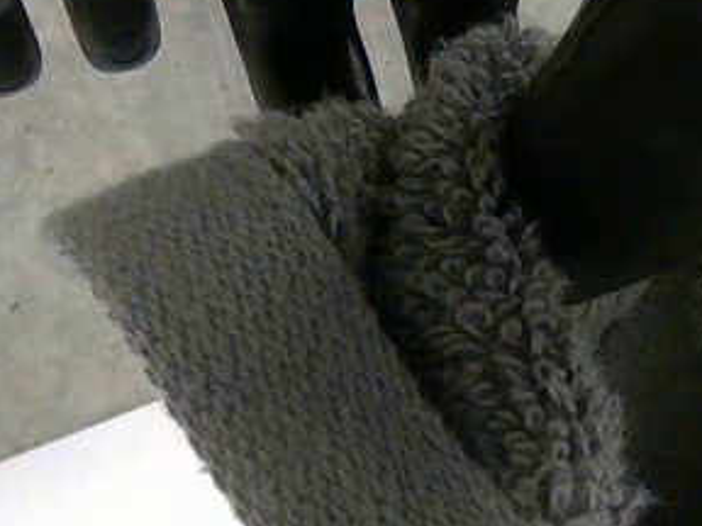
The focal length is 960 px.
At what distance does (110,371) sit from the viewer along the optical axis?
708 millimetres

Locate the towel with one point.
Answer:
(359, 483)

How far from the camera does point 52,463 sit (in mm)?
650

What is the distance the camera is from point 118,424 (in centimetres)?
69.2

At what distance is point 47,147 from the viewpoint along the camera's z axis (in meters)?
0.68
